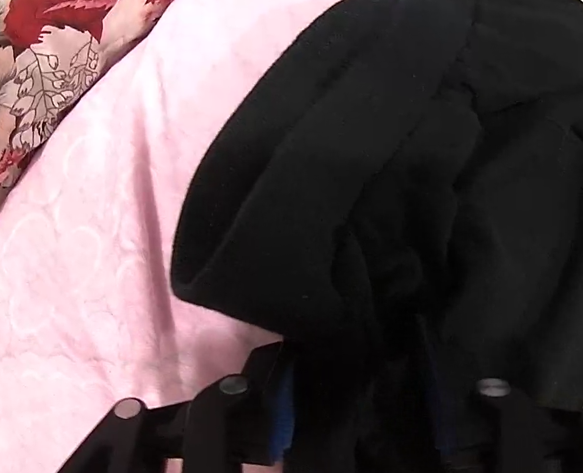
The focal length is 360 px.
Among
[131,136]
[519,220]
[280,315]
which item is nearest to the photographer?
[280,315]

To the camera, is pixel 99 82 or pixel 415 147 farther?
pixel 99 82

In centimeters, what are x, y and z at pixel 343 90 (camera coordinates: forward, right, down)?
(12.9, 1.8, -5.5)

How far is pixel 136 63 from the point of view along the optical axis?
0.577 feet

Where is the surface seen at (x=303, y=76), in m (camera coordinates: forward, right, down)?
(0.133, 0.003, -0.062)

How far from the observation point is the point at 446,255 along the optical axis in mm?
121

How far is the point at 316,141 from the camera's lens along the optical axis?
0.397 ft

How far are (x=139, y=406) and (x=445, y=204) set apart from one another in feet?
0.38

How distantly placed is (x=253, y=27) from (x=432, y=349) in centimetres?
18.6

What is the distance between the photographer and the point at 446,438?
2.38 inches

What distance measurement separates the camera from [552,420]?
0.06m

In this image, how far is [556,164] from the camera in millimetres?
133

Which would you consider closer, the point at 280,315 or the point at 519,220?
the point at 280,315

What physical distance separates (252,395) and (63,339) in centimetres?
10.2

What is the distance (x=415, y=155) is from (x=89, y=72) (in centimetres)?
17.8

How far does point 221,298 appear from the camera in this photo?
0.11m

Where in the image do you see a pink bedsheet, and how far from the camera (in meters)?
[86,277], 0.139 meters

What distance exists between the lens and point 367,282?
114mm
